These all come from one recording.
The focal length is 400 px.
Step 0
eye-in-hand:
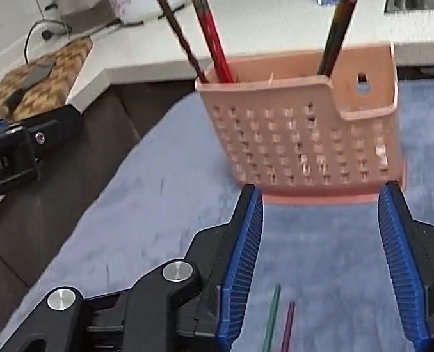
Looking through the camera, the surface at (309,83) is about 31.4 cm away.
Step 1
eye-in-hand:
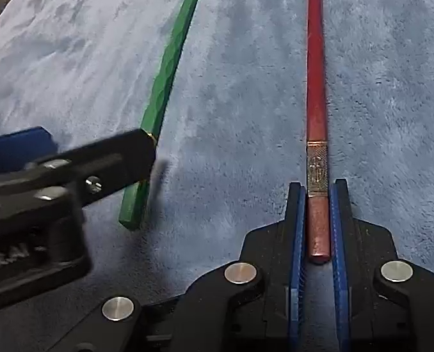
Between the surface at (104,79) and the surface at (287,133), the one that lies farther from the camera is the surface at (104,79).
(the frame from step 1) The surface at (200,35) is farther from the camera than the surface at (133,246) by 3.5 cm.
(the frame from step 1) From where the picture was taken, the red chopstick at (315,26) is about 15.5 cm away.
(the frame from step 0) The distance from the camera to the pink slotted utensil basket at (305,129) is 34.9 cm.
